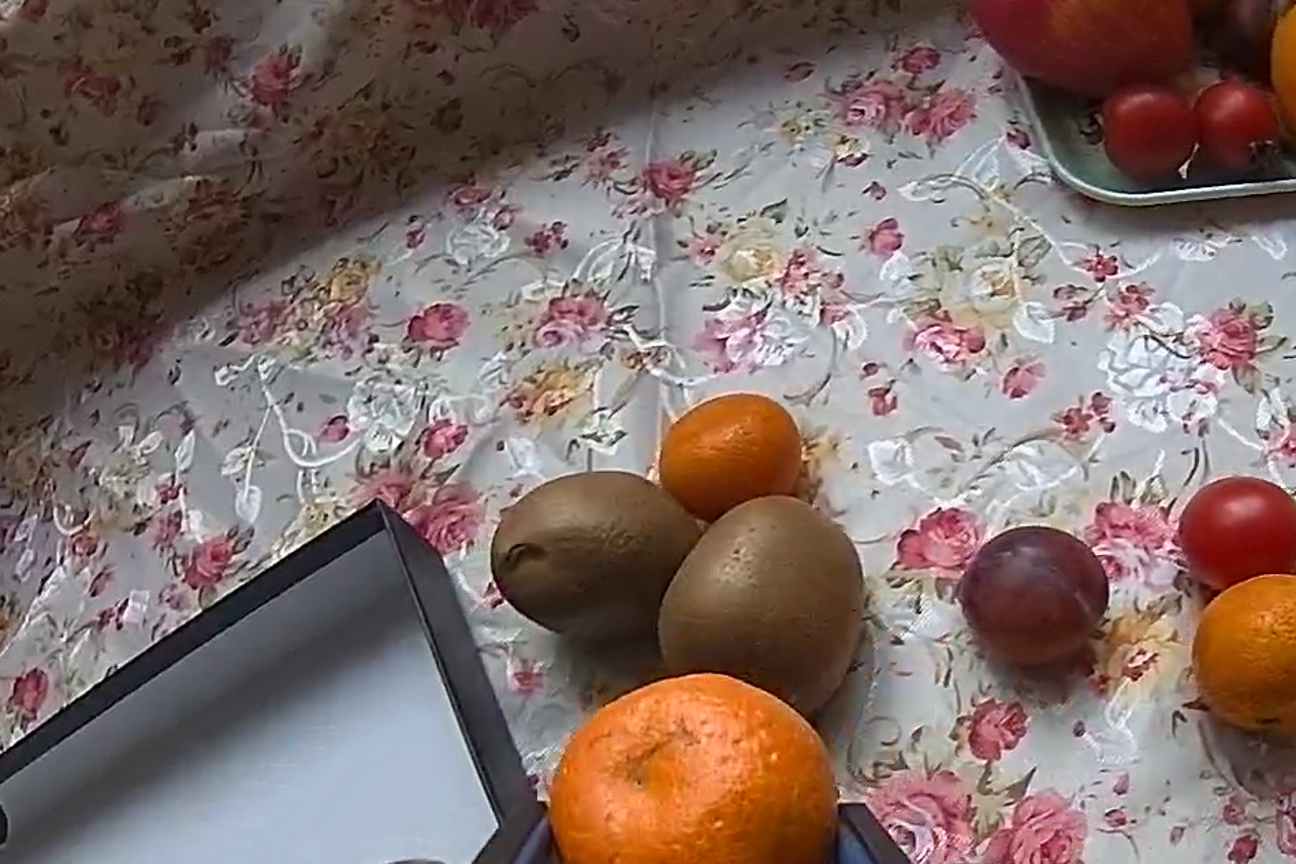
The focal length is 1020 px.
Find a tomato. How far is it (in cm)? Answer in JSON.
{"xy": [1242, 528], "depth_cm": 22.7}
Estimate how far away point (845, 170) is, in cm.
33.8
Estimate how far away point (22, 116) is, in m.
0.34
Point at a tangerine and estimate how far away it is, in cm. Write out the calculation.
Position in the image: (695, 793)
Opposite edges: (548, 810), (834, 810)
Span in the image = 834 − 548 = 286 px
Actual span ≈ 3.4 cm
Depth = focal length × actual span ÷ span in the image = 1020 × 3.4 ÷ 286 = 12.1 cm
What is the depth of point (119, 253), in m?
0.40
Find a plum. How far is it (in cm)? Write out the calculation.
Position in the image: (1036, 589)
Opposite edges: (1002, 660), (1065, 532)
Span in the image = √((1065 − 1002)² + (660 − 532)²) = 143 px
Actual span ≈ 3.5 cm
Depth = focal length × actual span ÷ span in the image = 1020 × 3.5 ÷ 143 = 25.0 cm
